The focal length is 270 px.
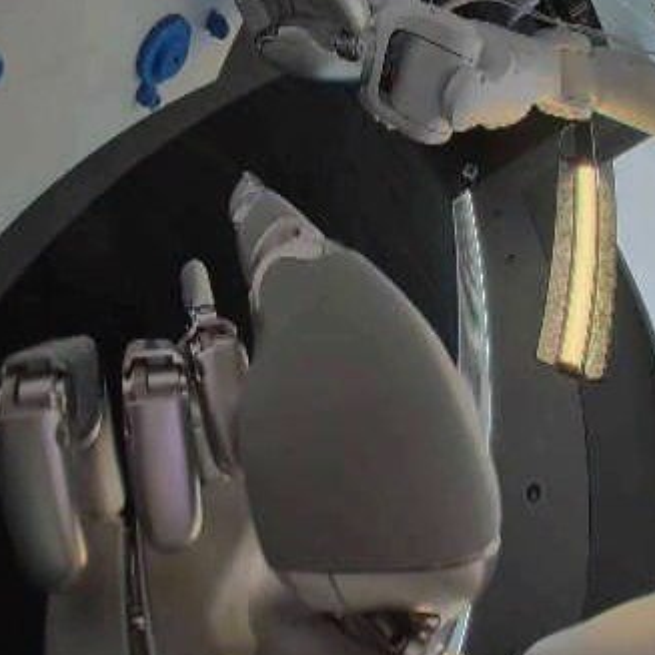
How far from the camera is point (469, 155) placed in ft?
8.457

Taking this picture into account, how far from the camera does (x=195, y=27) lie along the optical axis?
7.19 inches

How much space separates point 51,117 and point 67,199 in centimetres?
12.9

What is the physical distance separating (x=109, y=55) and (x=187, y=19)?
9.3 centimetres

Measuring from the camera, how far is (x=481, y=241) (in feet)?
7.508

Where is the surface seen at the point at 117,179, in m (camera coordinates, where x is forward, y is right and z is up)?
(0.266, -0.276, 0.162)

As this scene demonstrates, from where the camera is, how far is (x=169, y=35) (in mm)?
148

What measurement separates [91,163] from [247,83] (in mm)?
376

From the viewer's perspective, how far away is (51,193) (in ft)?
0.525

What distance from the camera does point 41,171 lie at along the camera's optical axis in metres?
0.118

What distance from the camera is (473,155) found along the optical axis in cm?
257.2

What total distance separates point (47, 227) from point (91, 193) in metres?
0.070

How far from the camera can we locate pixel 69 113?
0.114m

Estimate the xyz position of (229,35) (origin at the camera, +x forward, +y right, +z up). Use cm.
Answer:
(24.7, -10.9, 29.9)

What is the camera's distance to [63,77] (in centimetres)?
8.8

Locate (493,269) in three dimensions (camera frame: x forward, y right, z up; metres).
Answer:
(2.045, 1.397, 0.365)

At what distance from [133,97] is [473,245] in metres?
2.659
